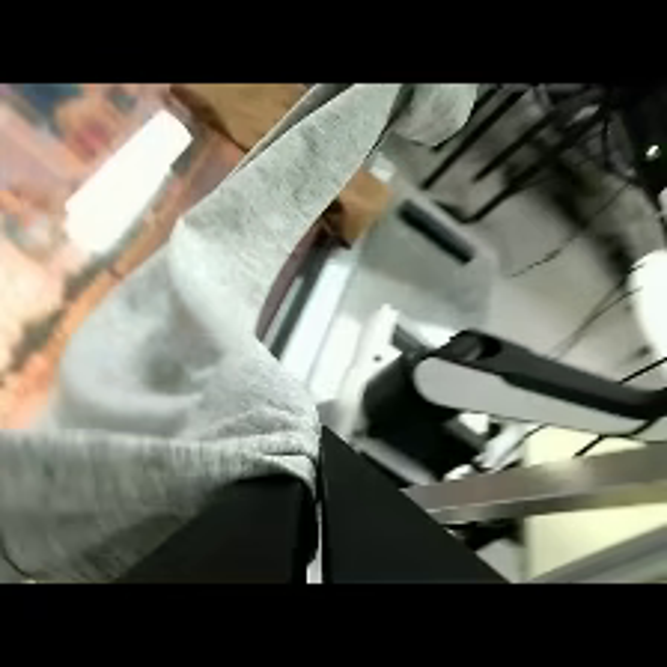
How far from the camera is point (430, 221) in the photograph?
116.4 centimetres

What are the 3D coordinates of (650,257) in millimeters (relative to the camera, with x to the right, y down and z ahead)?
(798, -205, 1679)

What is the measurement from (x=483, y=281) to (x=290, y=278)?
419 millimetres

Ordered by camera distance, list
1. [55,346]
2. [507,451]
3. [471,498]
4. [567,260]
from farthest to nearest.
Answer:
[567,260] → [507,451] → [55,346] → [471,498]

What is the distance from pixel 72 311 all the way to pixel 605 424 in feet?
1.669

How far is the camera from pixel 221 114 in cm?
93.7

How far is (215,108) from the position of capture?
3.062ft

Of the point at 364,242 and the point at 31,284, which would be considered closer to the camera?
the point at 31,284

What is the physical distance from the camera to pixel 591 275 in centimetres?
332.4

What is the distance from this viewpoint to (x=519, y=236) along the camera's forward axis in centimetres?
314.8

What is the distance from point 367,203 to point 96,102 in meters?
0.377

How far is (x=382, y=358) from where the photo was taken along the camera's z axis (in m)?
0.879

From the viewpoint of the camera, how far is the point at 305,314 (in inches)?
34.28

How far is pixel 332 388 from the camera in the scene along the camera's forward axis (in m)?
0.832

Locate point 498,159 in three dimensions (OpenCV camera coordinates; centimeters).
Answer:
(83.5, -82.5, 317.4)

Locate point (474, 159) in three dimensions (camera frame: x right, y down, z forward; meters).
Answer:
(0.752, -0.851, 3.273)

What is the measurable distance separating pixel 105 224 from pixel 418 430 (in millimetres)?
400

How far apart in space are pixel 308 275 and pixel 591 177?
339.7 cm

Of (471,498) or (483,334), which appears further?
(483,334)

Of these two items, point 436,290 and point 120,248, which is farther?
point 436,290

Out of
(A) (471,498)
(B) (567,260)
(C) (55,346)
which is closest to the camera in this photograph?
(A) (471,498)

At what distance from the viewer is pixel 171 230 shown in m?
0.810

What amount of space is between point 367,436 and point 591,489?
1.267 ft
